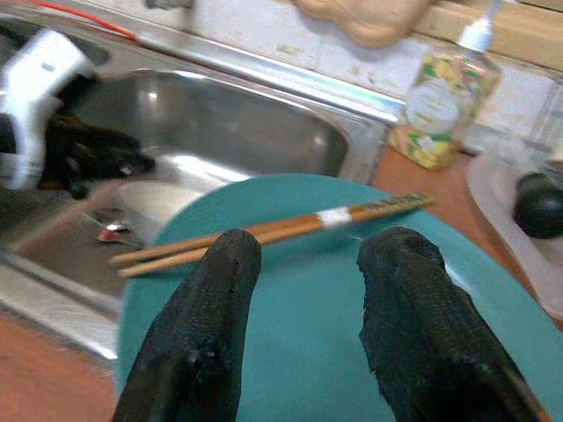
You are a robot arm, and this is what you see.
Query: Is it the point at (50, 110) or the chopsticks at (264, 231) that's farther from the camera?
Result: The point at (50, 110), by depth.
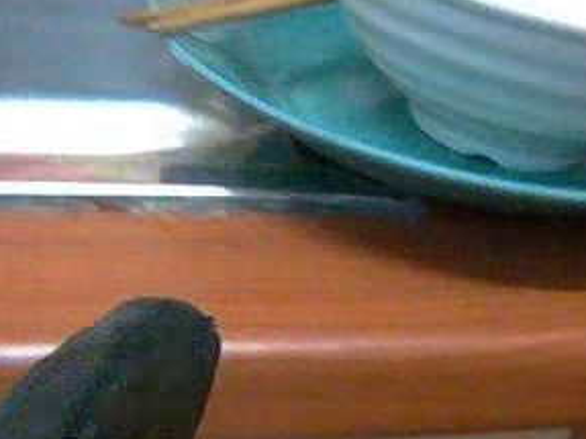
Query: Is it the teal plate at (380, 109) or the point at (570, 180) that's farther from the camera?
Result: The teal plate at (380, 109), by depth.
